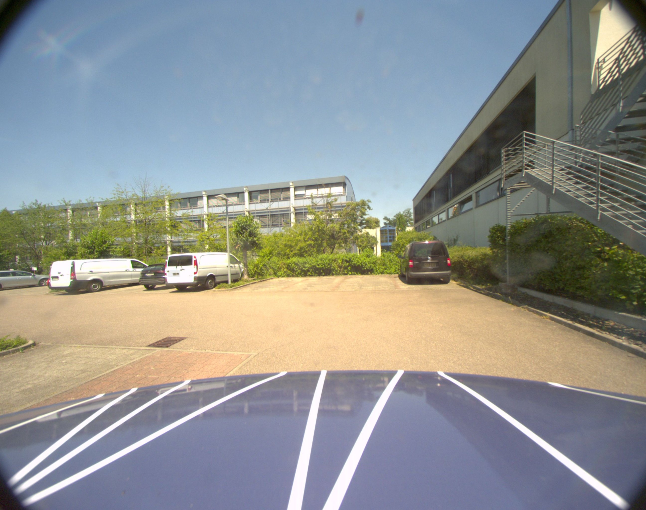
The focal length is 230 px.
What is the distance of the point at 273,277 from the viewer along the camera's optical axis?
1538 cm

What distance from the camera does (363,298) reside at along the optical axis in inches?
318

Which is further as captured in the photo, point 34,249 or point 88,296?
point 34,249

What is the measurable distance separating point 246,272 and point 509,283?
1158 cm

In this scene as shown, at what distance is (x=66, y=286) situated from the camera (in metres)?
12.0

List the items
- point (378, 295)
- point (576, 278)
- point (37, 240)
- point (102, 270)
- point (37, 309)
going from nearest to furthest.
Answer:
point (576, 278) < point (378, 295) < point (37, 309) < point (102, 270) < point (37, 240)

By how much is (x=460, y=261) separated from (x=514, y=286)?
3.16 metres

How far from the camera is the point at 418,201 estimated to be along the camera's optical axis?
3257 centimetres

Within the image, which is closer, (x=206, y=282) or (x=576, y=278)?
(x=576, y=278)

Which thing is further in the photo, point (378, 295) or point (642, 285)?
point (378, 295)

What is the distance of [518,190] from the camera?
6765 millimetres

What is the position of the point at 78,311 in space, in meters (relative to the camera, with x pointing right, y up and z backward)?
(-9.22, -2.02, -8.52)

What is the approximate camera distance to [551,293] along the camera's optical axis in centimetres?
508

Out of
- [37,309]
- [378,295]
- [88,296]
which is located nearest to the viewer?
[378,295]

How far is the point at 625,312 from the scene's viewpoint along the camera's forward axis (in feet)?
12.2

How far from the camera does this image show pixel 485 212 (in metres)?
12.8

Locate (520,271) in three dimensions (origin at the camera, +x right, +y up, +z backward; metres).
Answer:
(5.23, -0.37, -6.06)

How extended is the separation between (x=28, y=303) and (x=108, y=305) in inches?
210

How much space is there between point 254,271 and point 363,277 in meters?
7.62

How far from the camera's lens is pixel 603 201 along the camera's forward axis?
4541mm

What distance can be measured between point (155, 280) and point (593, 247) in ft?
52.3

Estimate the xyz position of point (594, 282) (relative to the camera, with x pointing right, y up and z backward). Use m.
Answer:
(4.79, -0.45, -4.02)

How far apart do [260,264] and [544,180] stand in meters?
14.3
